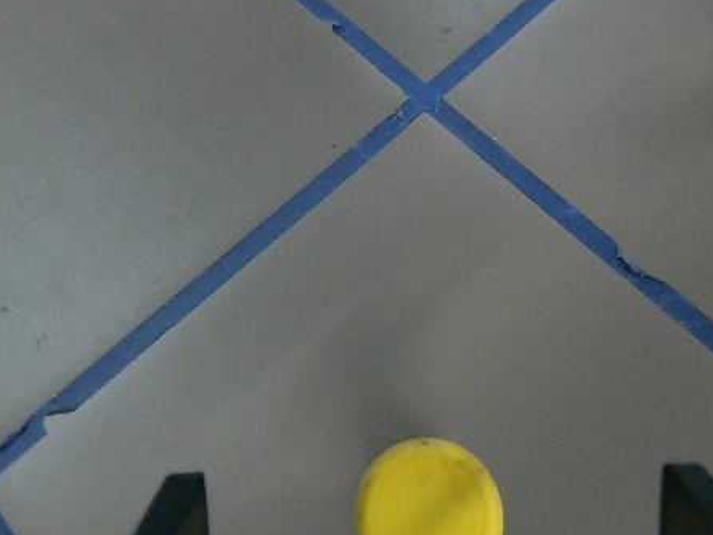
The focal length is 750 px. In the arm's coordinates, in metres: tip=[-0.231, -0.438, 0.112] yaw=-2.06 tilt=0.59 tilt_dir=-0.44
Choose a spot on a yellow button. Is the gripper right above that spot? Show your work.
Yellow button: at (429, 506)
Spot straight below the gripper: (426, 506)
Offset right in the image ≈ 0.000 m
Offset up in the image ≈ 0.000 m
Image right, in the arm's axes = (cos(yaw), sin(yaw)) = (cos(-2.06), sin(-2.06)) = (-0.470, -0.883)
Image up, in the arm's axes = (-sin(yaw), cos(yaw)) = (0.883, -0.470)
Move = offset right × image right + offset up × image up = 0.000 × (-0.470, -0.883) + 0.000 × (0.883, -0.470) = (0.000, 0.000) m
Goal = tip + move = (-0.231, -0.438) + (0.000, 0.000) = (-0.231, -0.438) m
Distance to move = √(0.000² + 0.000²) = 0.000 m
Lined up (within 0.02 m)? 0.000 < 0.02, so yes
